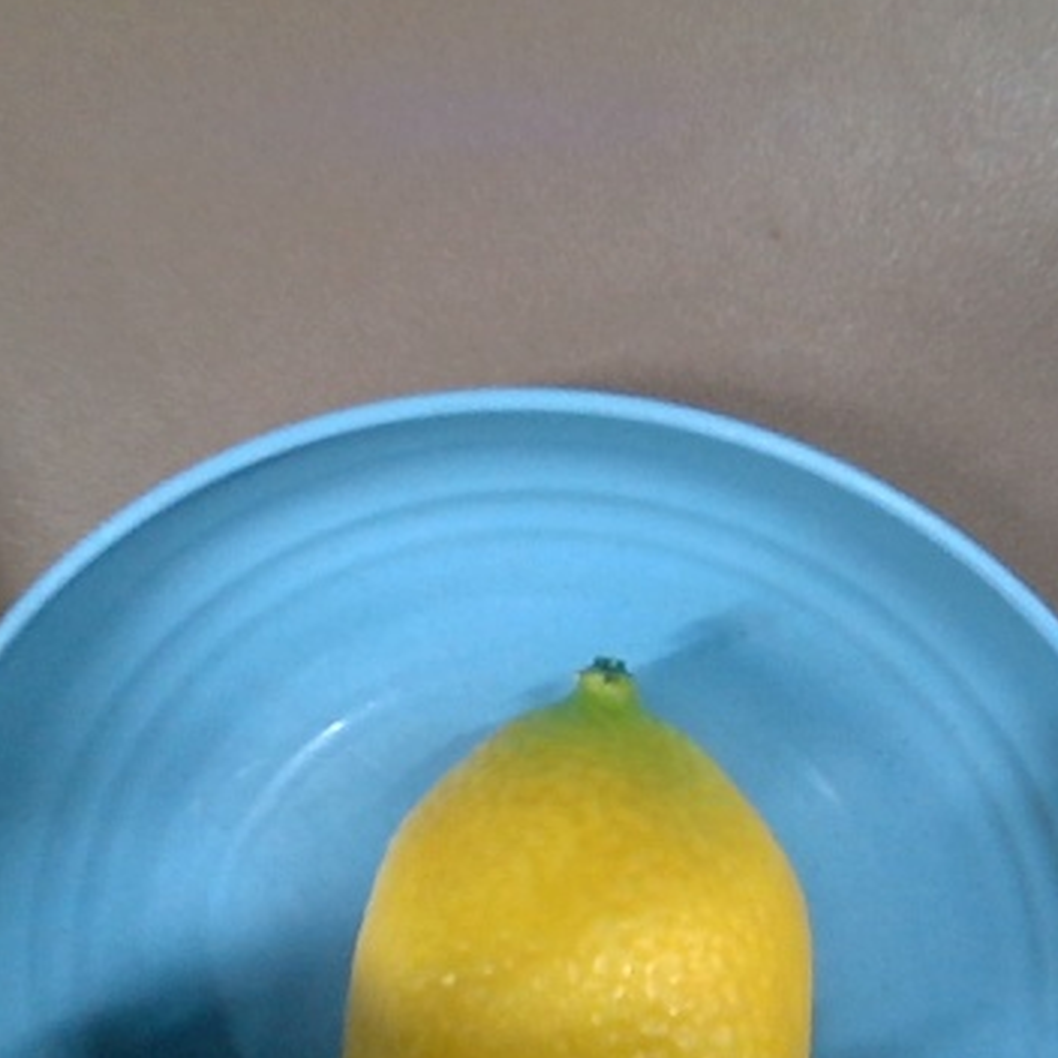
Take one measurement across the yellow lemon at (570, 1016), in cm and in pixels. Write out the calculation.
Actual size: about 5.6 cm
Endpoints: (349, 1002), (811, 1033)
Apparent size = sqrt((811 - 349)^2 + (1033 - 1002)^2) = 463 px
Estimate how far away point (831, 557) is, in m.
0.161
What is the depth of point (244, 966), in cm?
18.6
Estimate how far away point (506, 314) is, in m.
0.174
